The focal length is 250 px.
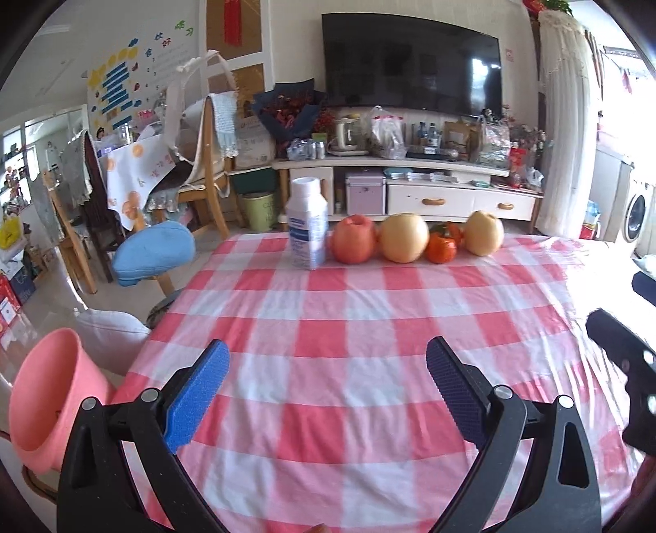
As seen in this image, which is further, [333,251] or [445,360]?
[333,251]

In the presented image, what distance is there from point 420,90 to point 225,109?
1176mm

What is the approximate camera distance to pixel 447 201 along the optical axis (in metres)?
1.357

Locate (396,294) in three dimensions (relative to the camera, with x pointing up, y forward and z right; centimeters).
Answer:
(-3.1, 33.5, 9.1)

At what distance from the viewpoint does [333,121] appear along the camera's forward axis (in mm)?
1311

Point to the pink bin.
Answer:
(44, 402)

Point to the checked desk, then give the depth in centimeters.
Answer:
[328,328], 29.0 centimeters

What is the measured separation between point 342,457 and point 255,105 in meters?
1.583

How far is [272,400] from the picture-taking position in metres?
0.211

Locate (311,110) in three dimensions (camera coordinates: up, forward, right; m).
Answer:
(0.909, 1.215, -0.102)

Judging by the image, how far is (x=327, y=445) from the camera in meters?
0.173

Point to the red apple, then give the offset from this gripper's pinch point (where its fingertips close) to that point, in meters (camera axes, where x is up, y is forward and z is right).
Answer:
(353, 240), offset (0.080, 0.240, 0.035)

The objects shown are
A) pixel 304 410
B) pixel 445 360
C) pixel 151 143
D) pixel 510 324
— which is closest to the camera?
pixel 445 360

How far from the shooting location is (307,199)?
0.338 m

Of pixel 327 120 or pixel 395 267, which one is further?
pixel 327 120

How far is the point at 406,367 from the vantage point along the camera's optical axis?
236 mm

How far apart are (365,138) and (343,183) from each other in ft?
0.999

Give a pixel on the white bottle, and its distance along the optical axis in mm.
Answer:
[308, 226], 352 mm

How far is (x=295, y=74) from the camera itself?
1.242 meters

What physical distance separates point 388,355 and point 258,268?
0.254 m

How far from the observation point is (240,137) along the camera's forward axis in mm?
1364
